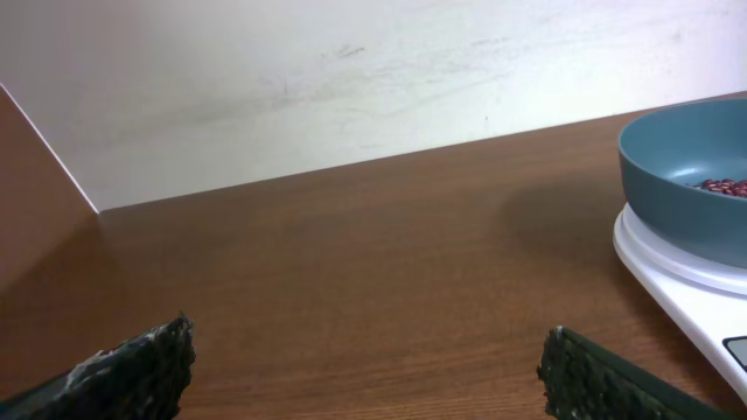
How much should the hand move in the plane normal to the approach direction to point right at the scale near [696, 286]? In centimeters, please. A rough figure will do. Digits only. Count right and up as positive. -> [22, -9]
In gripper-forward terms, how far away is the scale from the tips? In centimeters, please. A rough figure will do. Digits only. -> 14
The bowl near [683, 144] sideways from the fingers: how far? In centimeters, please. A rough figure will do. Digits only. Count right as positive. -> 27
